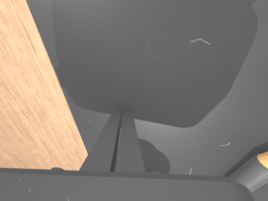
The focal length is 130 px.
How long would a straight line from the marker at pixel [253, 172] to point [22, 6] be? Answer in a sentence. I get 39.1 inches.
Next: point [34, 80] or the marker at pixel [253, 172], which is closer to the camera? Answer in a sentence. I'd say the marker at pixel [253, 172].
What distance separates point [81, 11] from the camera? Answer in a sentence. That's 2.6 inches.
closest to cam between point [58, 151] and point [22, 6]? Answer in a sentence. That would be point [22, 6].
Find the distance between point [25, 48] and point [34, 80]. Tell me briefly. Just about 8.5 inches.
Compare the depth of point [87, 27] and point [25, 48]. Which is farther? Answer in a sentence. That's point [25, 48].
Judging from the image, how far is point [58, 151] from point [87, 27]? Tell me briefly. Best guess: 63.5 inches.
Work out how far point [81, 11] is from point [65, 136]. Answer in a sentence. My estimate is 52.3 inches.
